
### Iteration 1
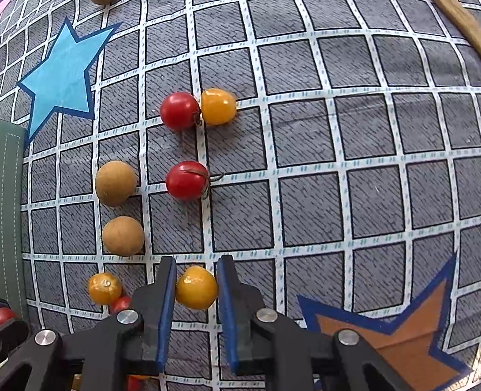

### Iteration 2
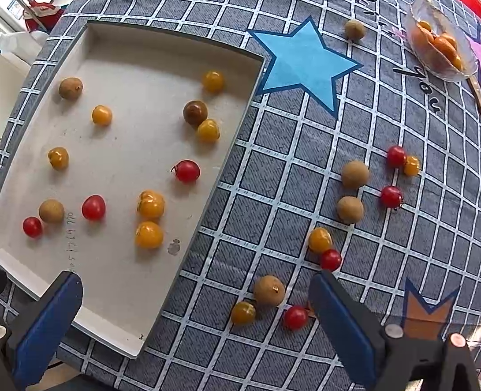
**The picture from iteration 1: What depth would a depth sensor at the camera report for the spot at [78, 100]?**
That's 17.2 cm.

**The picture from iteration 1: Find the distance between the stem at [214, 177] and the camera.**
Looks like 15.1 cm.

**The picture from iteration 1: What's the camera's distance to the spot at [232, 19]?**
Maybe 15.5 cm.

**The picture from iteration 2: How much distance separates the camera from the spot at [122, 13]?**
26.2 cm, roughly.

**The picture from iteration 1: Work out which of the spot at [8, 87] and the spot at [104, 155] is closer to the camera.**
That would be the spot at [104, 155].

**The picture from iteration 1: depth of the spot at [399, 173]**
Maybe 13.5 cm.

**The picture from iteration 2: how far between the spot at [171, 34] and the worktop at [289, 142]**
It comes to 15.5 cm.

